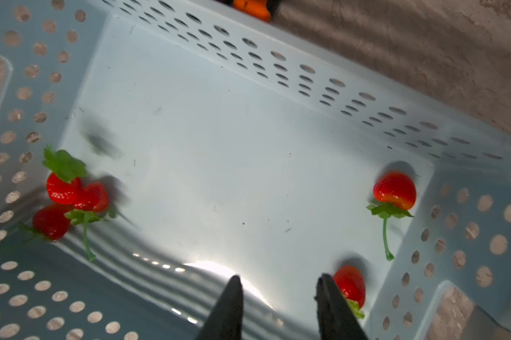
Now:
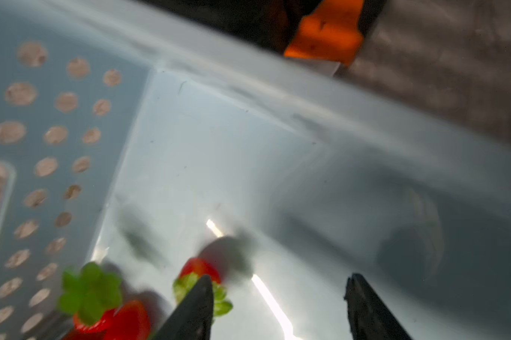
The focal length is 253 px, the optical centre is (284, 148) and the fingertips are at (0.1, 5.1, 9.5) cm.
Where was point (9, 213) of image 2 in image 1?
[6, 99]
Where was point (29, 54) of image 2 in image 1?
out of view
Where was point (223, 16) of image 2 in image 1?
out of view
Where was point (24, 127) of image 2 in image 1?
[22, 37]
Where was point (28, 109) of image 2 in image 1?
[25, 25]
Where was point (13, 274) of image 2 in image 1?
[4, 149]
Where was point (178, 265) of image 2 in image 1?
[130, 155]
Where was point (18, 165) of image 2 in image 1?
[14, 64]
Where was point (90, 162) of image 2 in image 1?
[61, 77]
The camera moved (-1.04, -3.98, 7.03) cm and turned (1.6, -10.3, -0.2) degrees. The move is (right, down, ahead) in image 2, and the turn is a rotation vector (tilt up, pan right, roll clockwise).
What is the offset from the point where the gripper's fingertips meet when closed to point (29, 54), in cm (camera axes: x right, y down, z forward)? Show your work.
In image 1: out of view, so can't triangulate
Depth by eye ≈ 9.3 cm
Right of the camera ≈ -9.4 cm
Down from the camera ≈ -3.3 cm
From the fingertips = (right, down, depth) − fingertips = (-9.4, -3.3, 9.3) − (0.1, 5.1, 9.5) = (-9.5, -8.4, -0.2) cm
Between the fingers? no
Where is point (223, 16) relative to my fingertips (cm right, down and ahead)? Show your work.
In image 1: out of view, so can't triangulate
Depth by eye ≈ 7.8 cm
Right of the camera ≈ -1.9 cm
Down from the camera ≈ -3.8 cm
From the fingertips = (right, down, depth) − fingertips = (-1.9, -3.8, 7.8) − (0.1, 5.1, 9.5) = (-2.0, -8.9, -1.7) cm
Between the fingers? no
